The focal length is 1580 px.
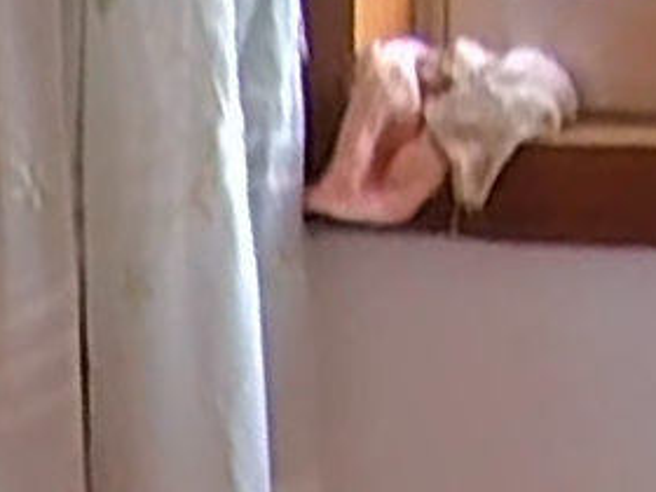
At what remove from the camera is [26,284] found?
732mm

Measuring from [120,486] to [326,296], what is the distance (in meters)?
0.153

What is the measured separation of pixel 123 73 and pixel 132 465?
0.190 metres

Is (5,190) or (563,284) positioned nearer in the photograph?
(5,190)

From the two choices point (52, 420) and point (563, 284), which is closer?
point (52, 420)

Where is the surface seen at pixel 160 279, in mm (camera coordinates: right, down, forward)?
(-80, 16, 752)

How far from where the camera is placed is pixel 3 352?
727mm

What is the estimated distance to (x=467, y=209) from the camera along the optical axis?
2.678ft

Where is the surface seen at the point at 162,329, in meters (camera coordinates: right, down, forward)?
(-0.079, 0.040, 0.753)

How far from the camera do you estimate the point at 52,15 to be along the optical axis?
75.0cm

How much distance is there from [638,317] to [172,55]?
0.311 meters

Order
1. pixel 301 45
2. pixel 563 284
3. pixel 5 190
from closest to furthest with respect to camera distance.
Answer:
pixel 5 190 → pixel 301 45 → pixel 563 284

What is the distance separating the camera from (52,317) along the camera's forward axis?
0.749m

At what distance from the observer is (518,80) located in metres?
0.845

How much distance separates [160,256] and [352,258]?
135mm

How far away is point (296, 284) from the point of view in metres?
0.832

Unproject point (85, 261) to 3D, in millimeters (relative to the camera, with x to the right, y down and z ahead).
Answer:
(-120, 8, 778)

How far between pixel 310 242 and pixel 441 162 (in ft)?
0.264

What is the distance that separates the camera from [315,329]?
846 millimetres

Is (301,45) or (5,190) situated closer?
(5,190)

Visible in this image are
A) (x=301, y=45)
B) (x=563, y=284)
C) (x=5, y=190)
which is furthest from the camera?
(x=563, y=284)

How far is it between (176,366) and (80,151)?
0.120 m

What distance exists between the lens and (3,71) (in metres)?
0.728
